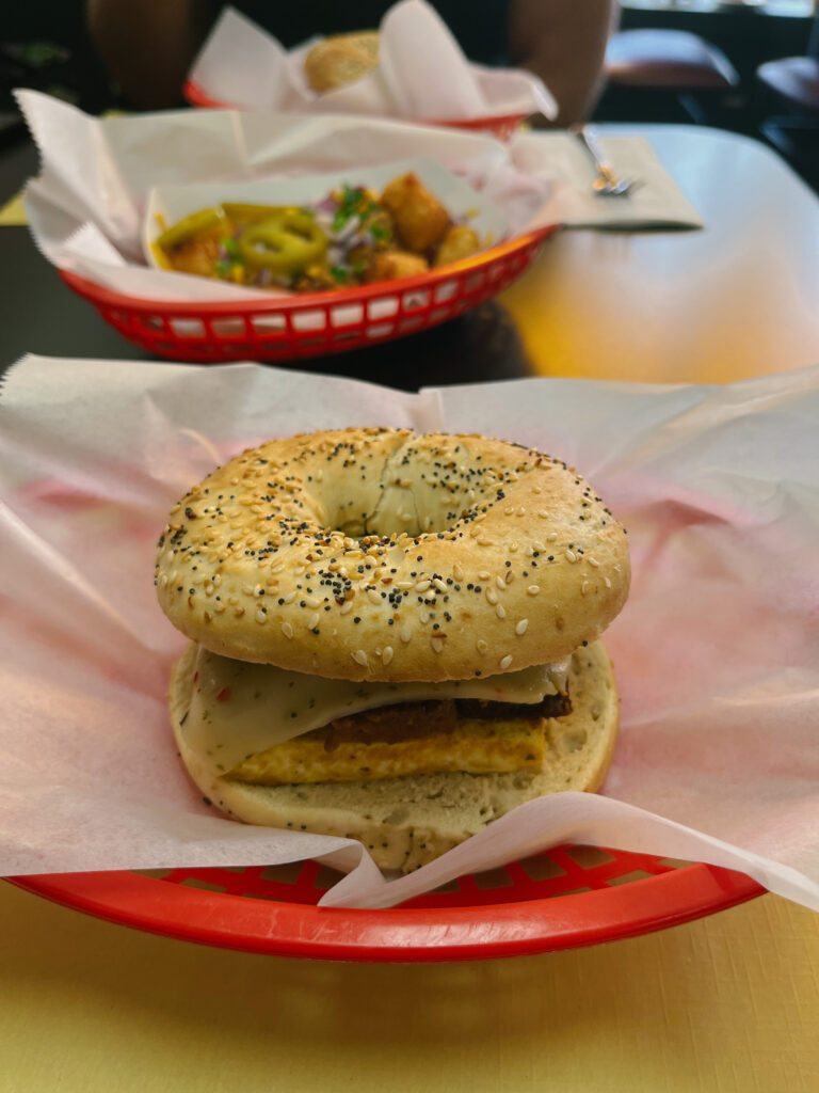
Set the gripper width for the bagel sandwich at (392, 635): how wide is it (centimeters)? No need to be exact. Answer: 11 cm
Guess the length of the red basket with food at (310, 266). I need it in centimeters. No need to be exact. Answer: 21 cm
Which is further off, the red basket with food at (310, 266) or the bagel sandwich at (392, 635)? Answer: the red basket with food
